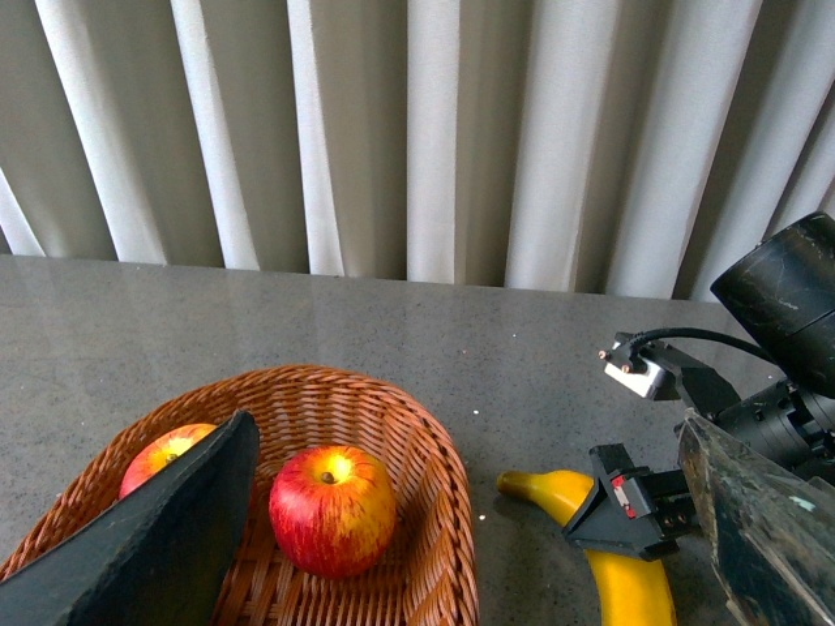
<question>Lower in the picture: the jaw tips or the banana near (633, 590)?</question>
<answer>the banana near (633, 590)</answer>
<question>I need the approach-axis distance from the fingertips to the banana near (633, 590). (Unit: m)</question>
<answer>0.098 meters</answer>
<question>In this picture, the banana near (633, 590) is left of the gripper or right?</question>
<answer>right</answer>
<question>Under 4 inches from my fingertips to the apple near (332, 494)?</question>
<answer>no</answer>
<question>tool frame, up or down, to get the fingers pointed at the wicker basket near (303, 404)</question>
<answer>down</answer>
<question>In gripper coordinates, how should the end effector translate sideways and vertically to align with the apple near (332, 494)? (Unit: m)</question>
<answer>left 0.055 meters, then down 0.157 meters</answer>
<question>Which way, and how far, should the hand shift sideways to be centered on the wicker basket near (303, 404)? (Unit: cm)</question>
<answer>left 9.7 centimeters</answer>
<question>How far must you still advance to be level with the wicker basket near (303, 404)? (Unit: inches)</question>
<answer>9.5 inches</answer>
